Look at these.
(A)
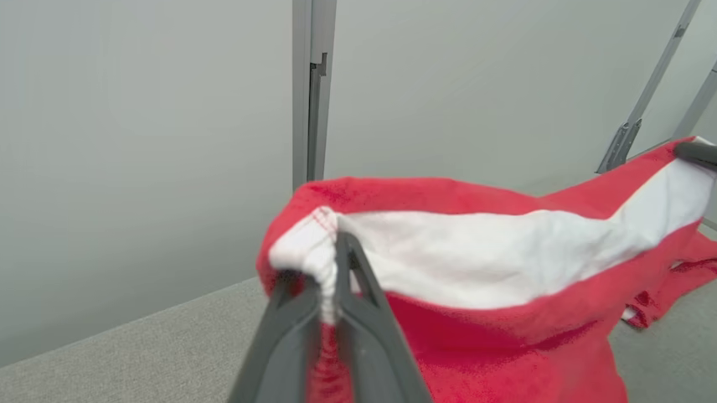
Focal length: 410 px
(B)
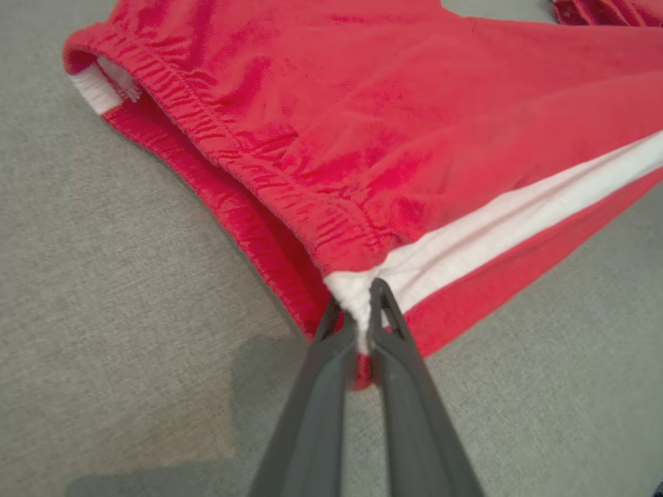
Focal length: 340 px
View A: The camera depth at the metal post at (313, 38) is 59.0 centimetres.
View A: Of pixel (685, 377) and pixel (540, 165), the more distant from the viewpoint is pixel (540, 165).
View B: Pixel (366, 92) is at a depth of 19.5 centimetres.
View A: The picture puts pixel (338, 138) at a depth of 71.7 centimetres.
